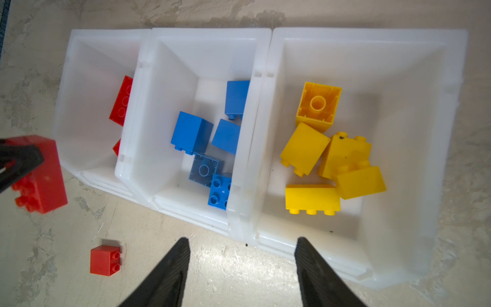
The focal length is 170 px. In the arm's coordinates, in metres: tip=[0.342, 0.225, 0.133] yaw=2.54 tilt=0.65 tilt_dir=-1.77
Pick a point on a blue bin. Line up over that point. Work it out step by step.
Blue bin: at (159, 45)
Where the gripper would land: (268, 209)
Error right in the image ≈ -0.095 m
Error up in the image ≈ 0.157 m
Image right, in the arm's axes = (cos(yaw), sin(yaw)) = (cos(2.54), sin(2.54)) = (-0.824, 0.566)
Image up, in the arm's axes = (-sin(yaw), cos(yaw)) = (-0.566, -0.824)
Move = error right × image right + error up × image up = -0.095 × (-0.824, 0.566) + 0.157 × (-0.566, -0.824) = (-0.011, -0.183) m
Target = tip + move = (0.342, 0.225) + (-0.011, -0.183) = (0.331, 0.042) m
Length of the move = √((-0.011)² + (-0.183)²) = 0.183 m
Already lined up (within 0.02 m)? 0.183 ≥ 0.02, so no
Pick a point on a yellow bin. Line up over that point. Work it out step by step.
Yellow bin: at (371, 40)
Where the gripper would land: (268, 209)
Error right in the image ≈ 0.083 m
Error up in the image ≈ 0.123 m
Image right, in the arm's axes = (cos(yaw), sin(yaw)) = (cos(2.54), sin(2.54)) = (-0.824, 0.566)
Image up, in the arm's axes = (-sin(yaw), cos(yaw)) = (-0.566, -0.824)
Move = error right × image right + error up × image up = 0.083 × (-0.824, 0.566) + 0.123 × (-0.566, -0.824) = (-0.138, -0.054) m
Target = tip + move = (0.342, 0.225) + (-0.138, -0.054) = (0.204, 0.171) m
Length of the move = √((-0.138)² + (-0.054)²) = 0.148 m
Already lined up (within 0.02 m)? 0.148 ≥ 0.02, so no
